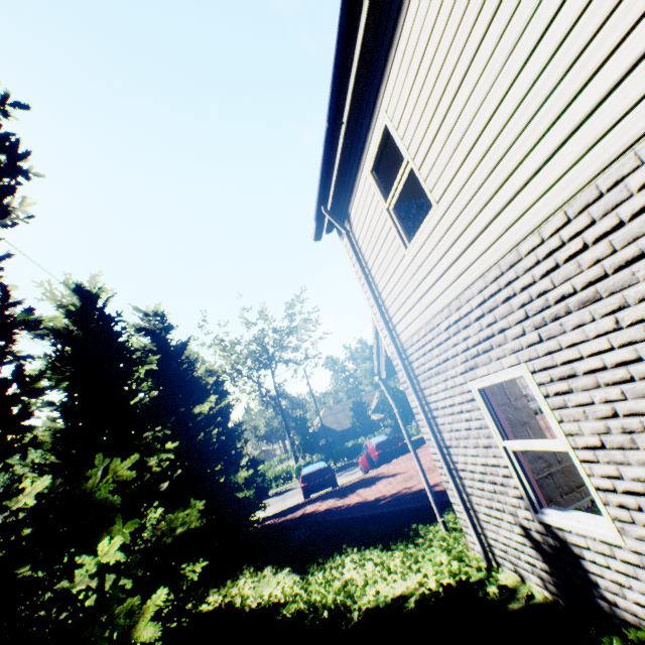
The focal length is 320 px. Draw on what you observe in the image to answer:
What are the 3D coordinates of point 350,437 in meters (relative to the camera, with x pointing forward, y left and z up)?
(50.38, -4.33, -18.02)

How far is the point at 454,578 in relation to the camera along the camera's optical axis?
4.68m

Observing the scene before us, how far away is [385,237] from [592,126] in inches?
124

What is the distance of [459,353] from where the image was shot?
13.4ft

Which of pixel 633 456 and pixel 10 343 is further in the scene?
pixel 10 343

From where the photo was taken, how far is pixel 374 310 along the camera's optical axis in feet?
21.0

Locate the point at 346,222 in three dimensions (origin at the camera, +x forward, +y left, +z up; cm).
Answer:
(654, -48, 203)

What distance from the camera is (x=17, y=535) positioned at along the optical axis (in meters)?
2.31

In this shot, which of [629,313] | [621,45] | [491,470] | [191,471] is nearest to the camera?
[621,45]

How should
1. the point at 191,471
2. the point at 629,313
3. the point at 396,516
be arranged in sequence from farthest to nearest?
1. the point at 191,471
2. the point at 396,516
3. the point at 629,313

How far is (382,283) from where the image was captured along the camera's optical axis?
570cm

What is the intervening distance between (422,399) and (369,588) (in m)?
3.66

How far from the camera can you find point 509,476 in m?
3.81

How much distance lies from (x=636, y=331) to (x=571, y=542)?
2380mm

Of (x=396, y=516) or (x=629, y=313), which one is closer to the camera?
(x=629, y=313)

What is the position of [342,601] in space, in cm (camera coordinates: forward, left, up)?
(570, -35, -492)

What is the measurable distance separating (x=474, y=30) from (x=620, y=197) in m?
1.85

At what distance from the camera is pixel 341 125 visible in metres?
4.98

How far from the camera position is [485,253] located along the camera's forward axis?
3211 mm

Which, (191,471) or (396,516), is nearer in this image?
(396,516)

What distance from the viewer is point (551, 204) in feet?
8.00

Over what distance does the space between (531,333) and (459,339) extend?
3.58 ft

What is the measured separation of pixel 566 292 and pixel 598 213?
619 mm
